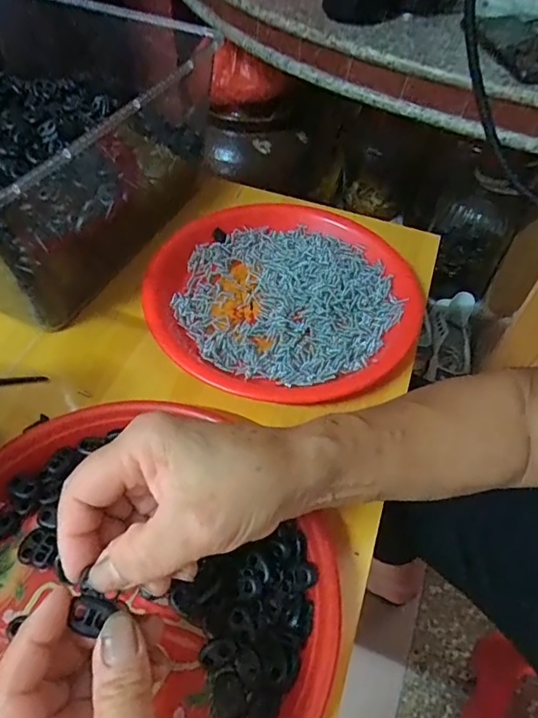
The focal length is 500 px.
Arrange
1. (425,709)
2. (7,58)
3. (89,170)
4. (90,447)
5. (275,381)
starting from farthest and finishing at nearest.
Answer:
(425,709), (7,58), (89,170), (275,381), (90,447)

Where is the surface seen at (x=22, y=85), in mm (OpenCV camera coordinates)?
(-253, -280, 511)

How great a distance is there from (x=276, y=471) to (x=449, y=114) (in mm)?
543

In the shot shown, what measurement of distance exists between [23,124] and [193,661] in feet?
1.461

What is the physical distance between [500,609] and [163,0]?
3.366ft

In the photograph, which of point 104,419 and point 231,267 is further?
point 231,267

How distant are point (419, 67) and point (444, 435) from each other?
48.0 centimetres

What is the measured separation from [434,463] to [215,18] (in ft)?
2.366

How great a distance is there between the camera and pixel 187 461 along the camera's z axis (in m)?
0.208

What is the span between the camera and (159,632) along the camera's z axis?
0.915 feet

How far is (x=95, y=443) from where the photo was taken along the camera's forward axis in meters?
0.336

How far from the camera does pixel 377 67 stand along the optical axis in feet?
1.939

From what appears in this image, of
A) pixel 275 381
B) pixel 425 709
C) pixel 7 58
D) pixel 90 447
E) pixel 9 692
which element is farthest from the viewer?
pixel 425 709

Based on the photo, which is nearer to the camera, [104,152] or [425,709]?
[104,152]

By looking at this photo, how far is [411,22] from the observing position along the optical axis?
1.965 ft

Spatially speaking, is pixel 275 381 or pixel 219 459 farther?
pixel 275 381

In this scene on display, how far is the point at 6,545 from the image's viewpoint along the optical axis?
30.5 centimetres

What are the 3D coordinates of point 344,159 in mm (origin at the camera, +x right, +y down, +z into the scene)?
(163, -432, 1080)

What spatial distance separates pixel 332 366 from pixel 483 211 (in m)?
0.743

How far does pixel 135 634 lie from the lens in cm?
20.6

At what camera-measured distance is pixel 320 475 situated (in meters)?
0.233

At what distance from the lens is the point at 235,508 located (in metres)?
0.202

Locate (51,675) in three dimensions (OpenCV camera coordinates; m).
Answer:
(-0.088, 0.129, 0.202)
